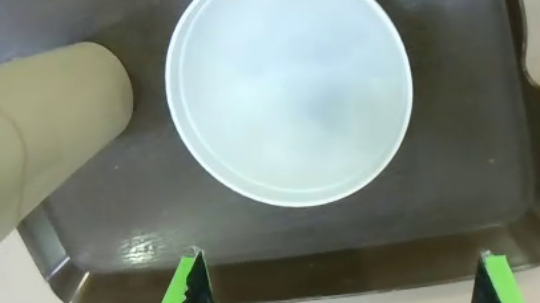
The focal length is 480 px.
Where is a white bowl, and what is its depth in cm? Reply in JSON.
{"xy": [290, 80], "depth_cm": 25.8}
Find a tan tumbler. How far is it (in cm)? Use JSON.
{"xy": [0, 133], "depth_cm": 16.8}
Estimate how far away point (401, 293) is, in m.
0.313
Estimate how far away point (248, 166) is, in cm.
24.0
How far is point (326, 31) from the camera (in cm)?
24.6
